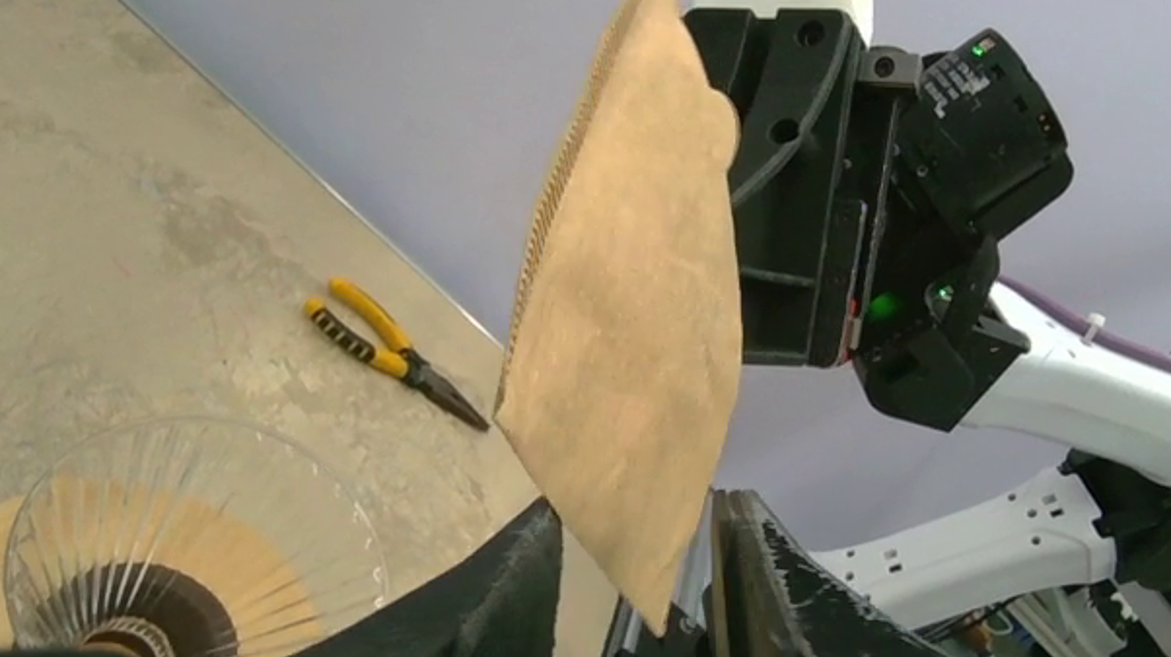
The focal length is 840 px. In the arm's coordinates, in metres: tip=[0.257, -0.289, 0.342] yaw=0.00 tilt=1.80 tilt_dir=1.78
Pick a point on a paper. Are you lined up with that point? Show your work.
Paper: pixel (627, 329)
Spot straight below the gripper: (608, 539)
Gap right in the picture ≈ -0.020 m, ignoring height (the point only appears right of the landing spot because of the viewpoint)
Gap up in the picture ≈ 0.018 m
Picture right, in the arm's axes = (cos(yaw), sin(yaw)) = (cos(0.00), sin(0.00)) = (1.000, 0.000)
Picture up, in the arm's axes = (-sin(yaw), cos(yaw)) = (0.000, 1.000)
Move = gap right × picture right + gap up × picture up = -0.020 × (1.000, 0.000) + 0.018 × (0.000, 1.000) = (-0.020, 0.018) m
Target = tip + move = (0.257, -0.289) + (-0.020, 0.018) = (0.237, -0.271) m
Length of the move = √((-0.020)² + 0.018²) = 0.027 m
Lined up (within 0.02 m)? 0.027 ≥ 0.02, so no
